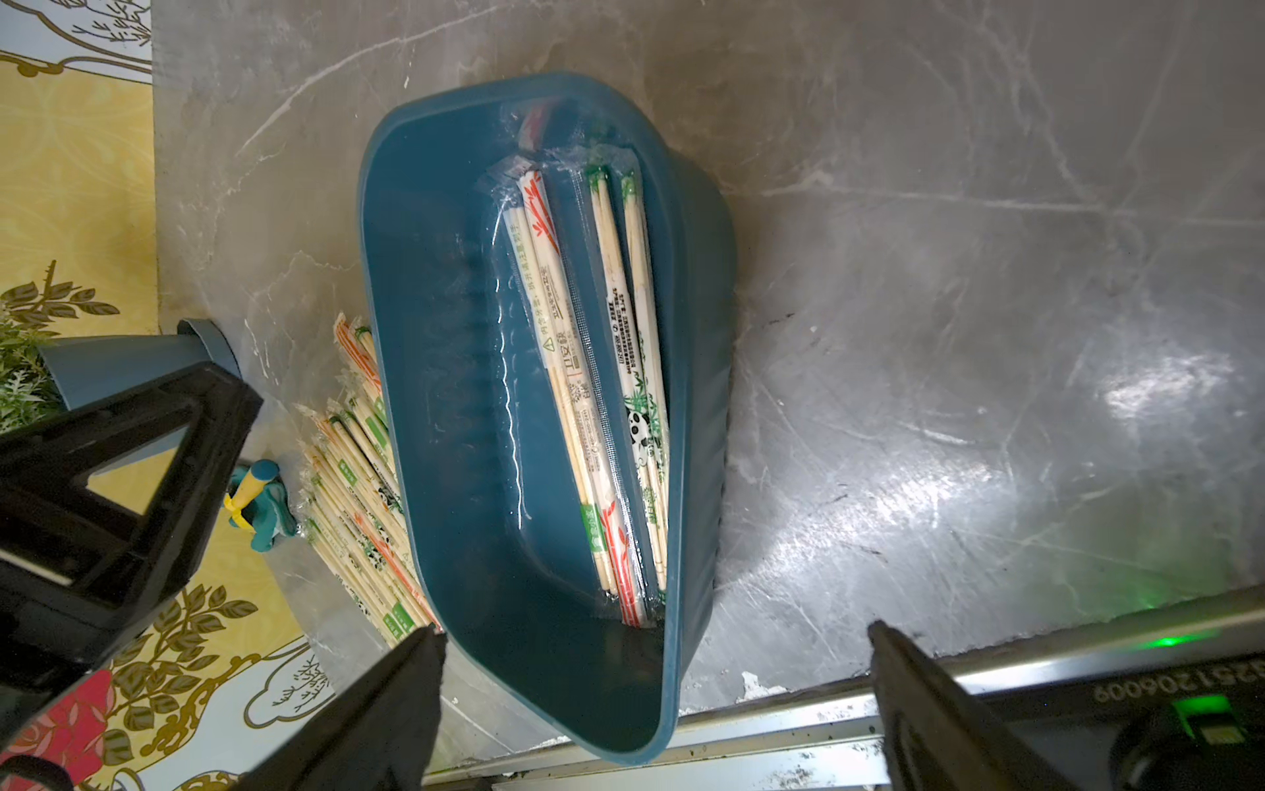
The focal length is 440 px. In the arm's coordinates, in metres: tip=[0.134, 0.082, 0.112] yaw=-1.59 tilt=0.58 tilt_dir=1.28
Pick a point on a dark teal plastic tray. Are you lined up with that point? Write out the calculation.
Dark teal plastic tray: pixel (595, 673)
Going straight down, the gripper lands at: (786, 454)
Offset right in the image ≈ -0.073 m
Offset up in the image ≈ -0.117 m
Image right, in the arm's axes = (cos(yaw), sin(yaw)) = (cos(-1.59), sin(-1.59)) = (-0.019, -1.000)
Image up, in the arm's axes = (-sin(yaw), cos(yaw)) = (1.000, -0.019)
Move = offset right · image right + offset up · image up = -0.073 · (-0.019, -1.000) + (-0.117) · (1.000, -0.019) = (-0.116, 0.075) m
Target = tip + move = (0.134, 0.082) + (-0.116, 0.075) = (0.018, 0.157) m
Distance to move = √((-0.116)² + 0.075²) = 0.138 m
Lined up (within 0.02 m)? 0.138 ≥ 0.02, so no
